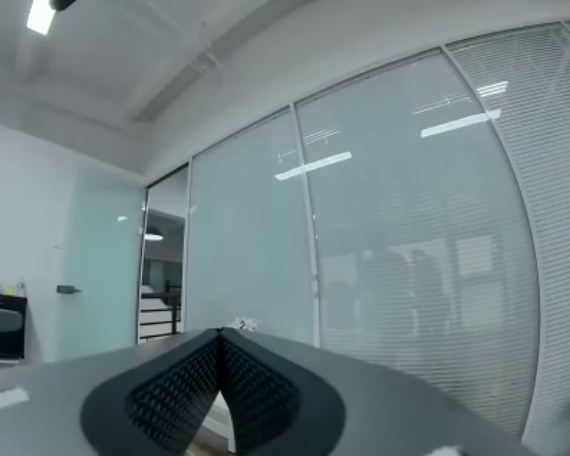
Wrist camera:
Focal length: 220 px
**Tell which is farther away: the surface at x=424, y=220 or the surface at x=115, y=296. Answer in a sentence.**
The surface at x=115, y=296 is the more distant one.

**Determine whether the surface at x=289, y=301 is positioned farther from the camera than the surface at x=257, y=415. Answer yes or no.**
Yes

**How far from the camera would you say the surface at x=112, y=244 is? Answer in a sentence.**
It's roughly 6.1ft from the lens.

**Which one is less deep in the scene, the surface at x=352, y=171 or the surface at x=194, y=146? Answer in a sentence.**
The surface at x=352, y=171 sits closer.

